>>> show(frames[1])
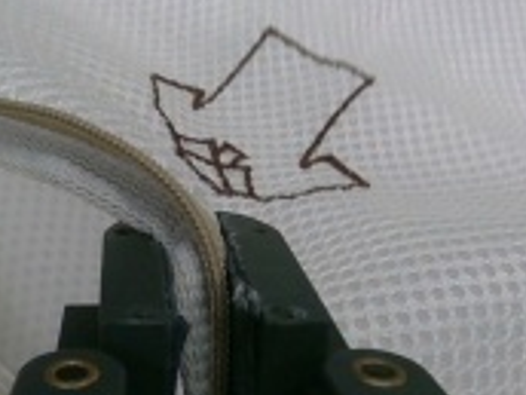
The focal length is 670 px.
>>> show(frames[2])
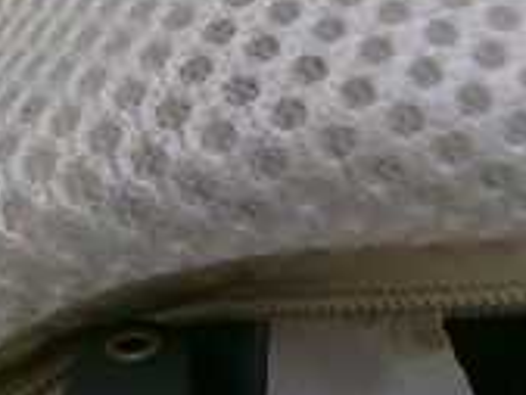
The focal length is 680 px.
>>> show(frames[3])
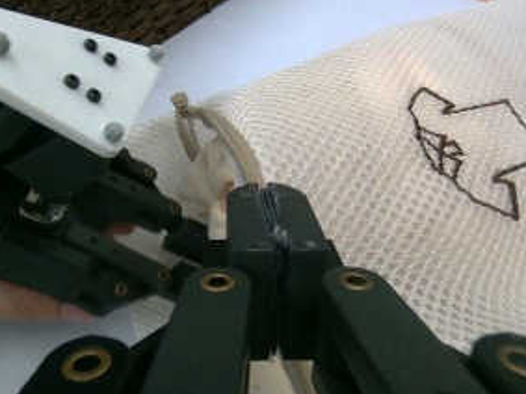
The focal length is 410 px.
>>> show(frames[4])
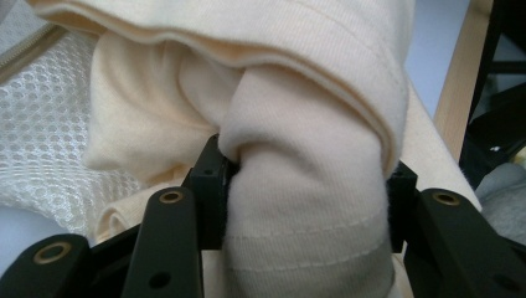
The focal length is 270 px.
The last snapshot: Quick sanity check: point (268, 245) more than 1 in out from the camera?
yes

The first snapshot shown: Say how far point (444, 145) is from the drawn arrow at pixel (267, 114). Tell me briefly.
Somewhere around 2.1 in.

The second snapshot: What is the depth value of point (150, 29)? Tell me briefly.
About 3.2 in.

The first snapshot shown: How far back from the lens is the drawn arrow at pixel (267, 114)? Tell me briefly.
Around 8.2 in.

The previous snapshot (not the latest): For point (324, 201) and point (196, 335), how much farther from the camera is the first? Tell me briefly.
Point (324, 201) sits 4.9 in further back.

